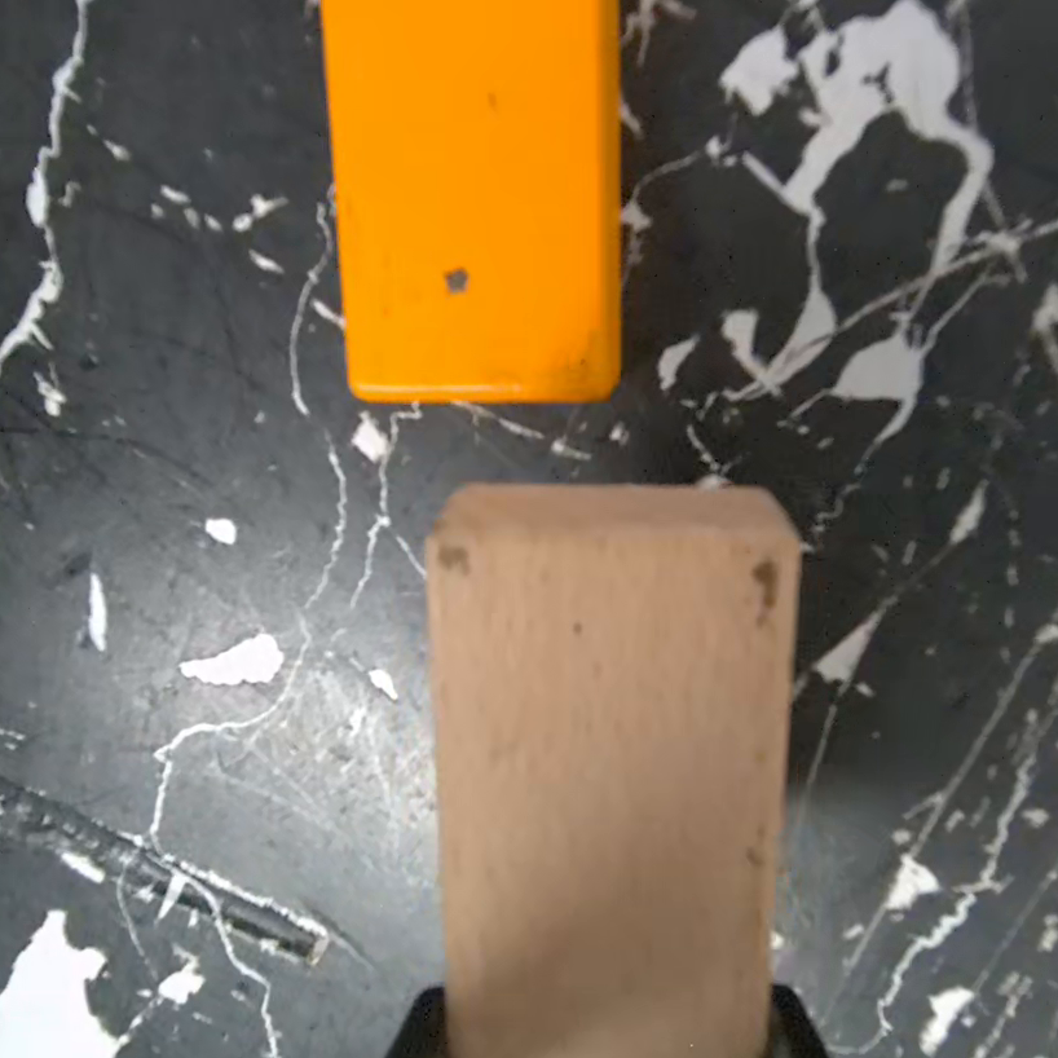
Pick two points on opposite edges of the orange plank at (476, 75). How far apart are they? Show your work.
Real size ≈ 2.9 cm
Edges: (327, 77), (620, 74)
Size in pixels = √((620 - 327)² + (77 - 74)²) = 293 px
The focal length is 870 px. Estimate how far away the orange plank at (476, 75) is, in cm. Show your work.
Depth = focal length × real size / size in pixels = 870 × 2.9 / 293 = 8.6 cm
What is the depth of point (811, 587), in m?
0.109
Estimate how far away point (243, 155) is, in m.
0.104
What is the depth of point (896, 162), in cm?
9.7
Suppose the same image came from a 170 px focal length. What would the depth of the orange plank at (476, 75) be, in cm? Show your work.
Depth = focal length × real size / size in pixels = 170 × 2.9 / 293 = 1.7 cm
